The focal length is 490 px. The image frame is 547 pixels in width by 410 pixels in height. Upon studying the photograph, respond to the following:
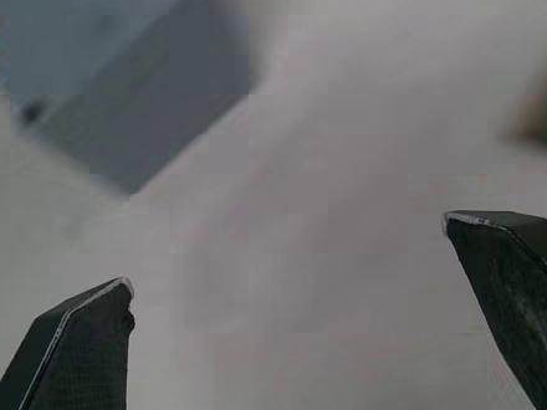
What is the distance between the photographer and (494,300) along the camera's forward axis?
0.283 ft

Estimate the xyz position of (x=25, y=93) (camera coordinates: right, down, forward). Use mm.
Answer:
(-63, -28, 121)

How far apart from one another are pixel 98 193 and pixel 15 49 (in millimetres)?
59

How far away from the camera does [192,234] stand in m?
0.161

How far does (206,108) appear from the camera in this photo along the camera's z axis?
16.6 cm

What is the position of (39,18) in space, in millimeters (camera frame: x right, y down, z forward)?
(-62, -49, 126)

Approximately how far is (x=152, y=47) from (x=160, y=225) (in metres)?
0.060

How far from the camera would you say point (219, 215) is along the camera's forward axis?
0.163 meters

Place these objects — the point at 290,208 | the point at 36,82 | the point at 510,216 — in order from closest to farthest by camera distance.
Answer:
the point at 510,216, the point at 36,82, the point at 290,208

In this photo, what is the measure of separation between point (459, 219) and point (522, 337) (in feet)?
0.090

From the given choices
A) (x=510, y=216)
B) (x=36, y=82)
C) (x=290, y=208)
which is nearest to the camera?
(x=510, y=216)

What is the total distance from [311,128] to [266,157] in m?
0.018

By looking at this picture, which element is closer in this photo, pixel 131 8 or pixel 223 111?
pixel 131 8

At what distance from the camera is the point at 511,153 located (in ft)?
0.501

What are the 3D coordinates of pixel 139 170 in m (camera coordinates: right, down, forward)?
(-0.046, -0.012, 0.164)

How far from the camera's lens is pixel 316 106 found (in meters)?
0.171

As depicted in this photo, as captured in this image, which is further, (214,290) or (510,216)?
(214,290)

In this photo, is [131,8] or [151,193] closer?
[131,8]

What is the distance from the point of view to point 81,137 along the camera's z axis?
135 mm

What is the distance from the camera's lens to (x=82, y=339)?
0.248 ft

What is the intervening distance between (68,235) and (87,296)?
0.089 meters

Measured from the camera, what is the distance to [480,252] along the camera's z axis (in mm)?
89
